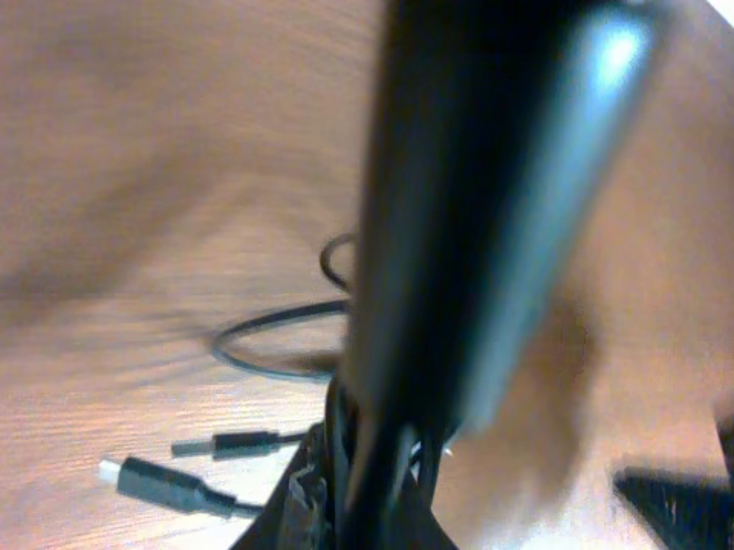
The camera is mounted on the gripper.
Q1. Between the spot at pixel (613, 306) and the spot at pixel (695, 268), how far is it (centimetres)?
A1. 18.8 centimetres

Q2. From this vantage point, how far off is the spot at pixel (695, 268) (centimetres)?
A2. 54.4 centimetres

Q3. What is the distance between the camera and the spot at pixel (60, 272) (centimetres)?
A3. 18.3 centimetres

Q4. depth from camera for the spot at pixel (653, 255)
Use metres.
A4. 0.483 metres

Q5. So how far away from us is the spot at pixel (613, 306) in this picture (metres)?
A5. 0.430 metres

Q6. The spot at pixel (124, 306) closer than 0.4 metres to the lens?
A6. yes

